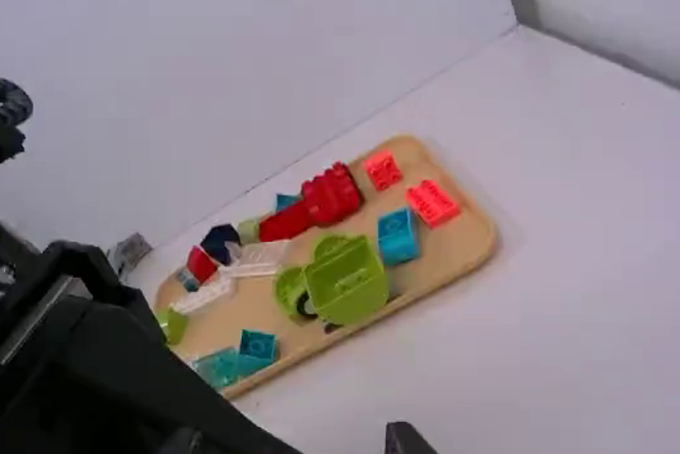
1. Scanning the camera image from right to left, does the square blue block at column 399, row 238 show up earlier than the gripper?
yes
2. Should a stitched panorama frame go on the right or left edge to reveal more space on the square blue block at column 399, row 238's side of the gripper?
right
